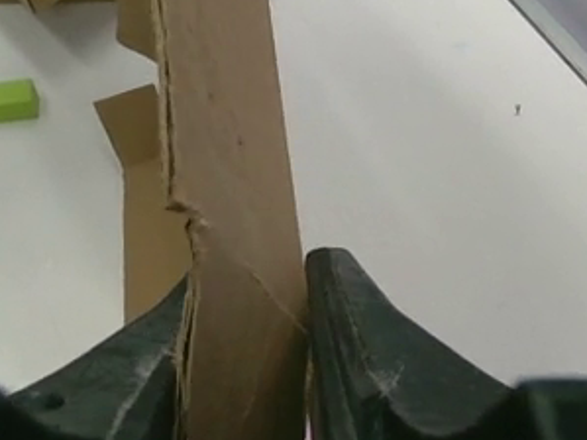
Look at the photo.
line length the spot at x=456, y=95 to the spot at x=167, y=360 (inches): 24.5
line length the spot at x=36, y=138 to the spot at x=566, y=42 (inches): 19.2
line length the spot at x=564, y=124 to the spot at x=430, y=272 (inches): 7.5
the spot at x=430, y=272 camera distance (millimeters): 597
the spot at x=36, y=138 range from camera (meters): 0.654
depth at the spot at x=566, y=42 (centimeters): 70.7
